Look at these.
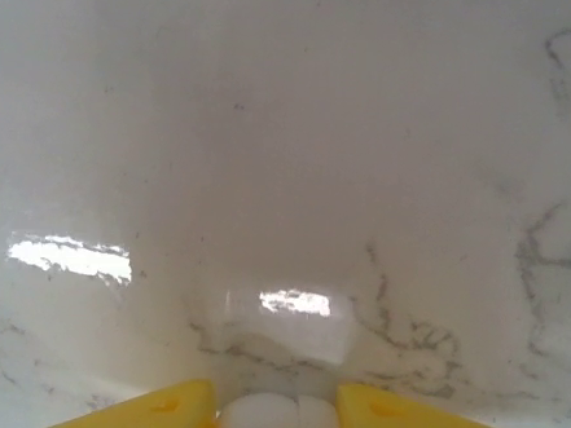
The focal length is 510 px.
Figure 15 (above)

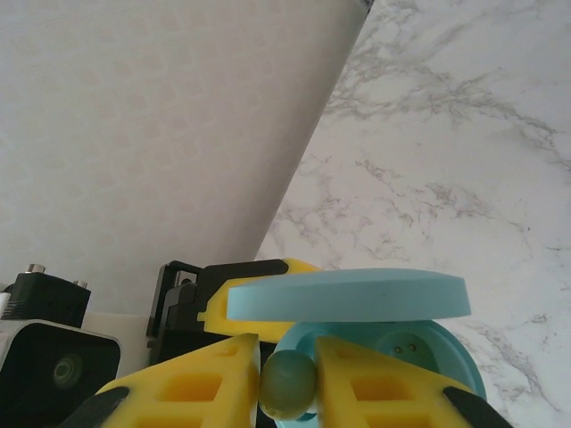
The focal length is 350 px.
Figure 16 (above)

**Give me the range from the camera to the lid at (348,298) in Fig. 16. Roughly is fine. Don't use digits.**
Three inches

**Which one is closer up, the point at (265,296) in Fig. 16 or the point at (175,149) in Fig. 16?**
The point at (265,296) in Fig. 16

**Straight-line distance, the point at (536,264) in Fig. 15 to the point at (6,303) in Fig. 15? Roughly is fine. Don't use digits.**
Three inches

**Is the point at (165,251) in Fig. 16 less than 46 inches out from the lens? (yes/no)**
Yes

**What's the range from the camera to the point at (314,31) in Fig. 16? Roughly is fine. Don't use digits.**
Twenty-seven inches

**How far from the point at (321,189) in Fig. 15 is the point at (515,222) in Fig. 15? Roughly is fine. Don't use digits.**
One inch

